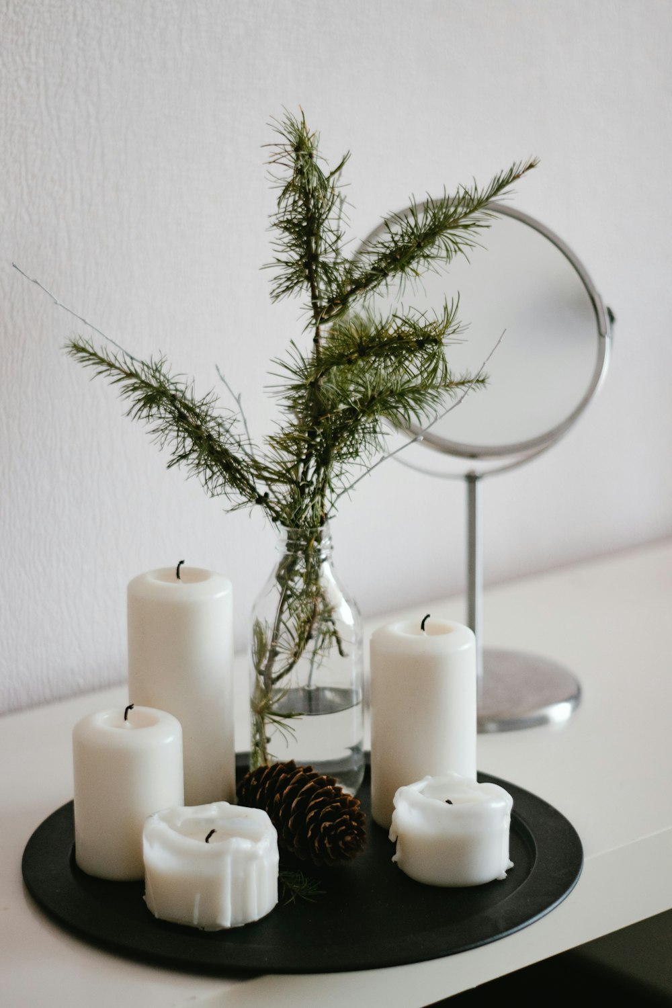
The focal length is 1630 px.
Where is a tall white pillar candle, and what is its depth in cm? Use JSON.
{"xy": [189, 669], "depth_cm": 95.1}
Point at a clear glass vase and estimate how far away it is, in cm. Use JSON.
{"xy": [306, 664], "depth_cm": 98.9}
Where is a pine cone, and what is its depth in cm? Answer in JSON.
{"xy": [306, 812], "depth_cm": 92.0}
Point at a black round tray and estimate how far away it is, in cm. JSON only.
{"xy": [337, 916], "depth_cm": 87.2}
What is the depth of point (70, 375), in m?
1.170
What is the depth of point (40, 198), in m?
1.122
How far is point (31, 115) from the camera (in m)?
1.106
